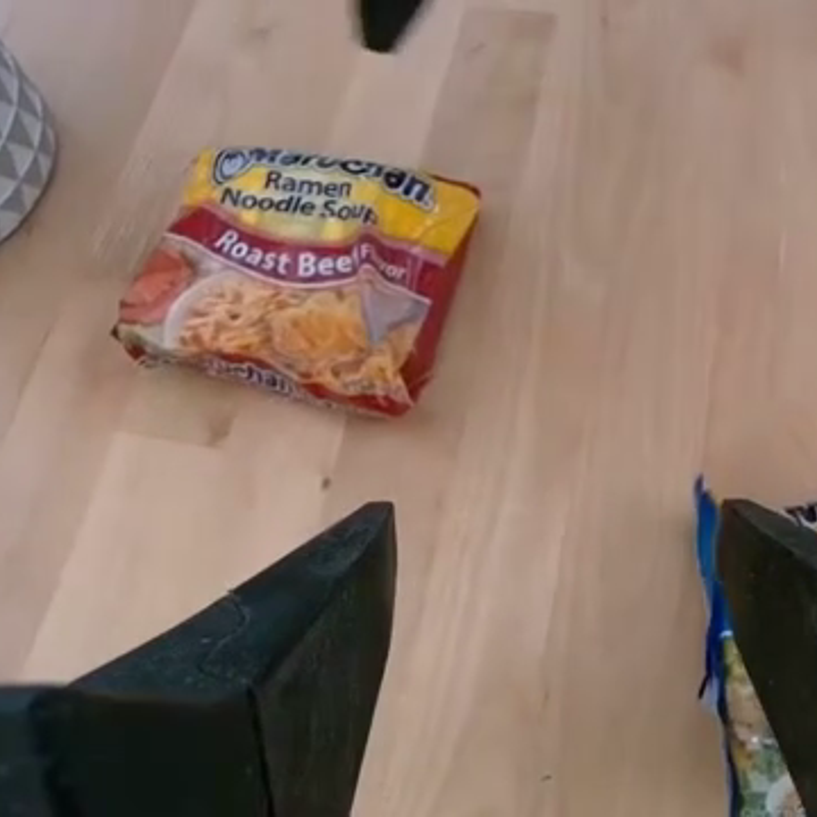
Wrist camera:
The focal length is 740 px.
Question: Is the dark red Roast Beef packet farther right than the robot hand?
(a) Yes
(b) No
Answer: (b)

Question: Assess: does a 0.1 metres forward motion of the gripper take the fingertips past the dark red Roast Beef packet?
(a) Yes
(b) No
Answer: (b)

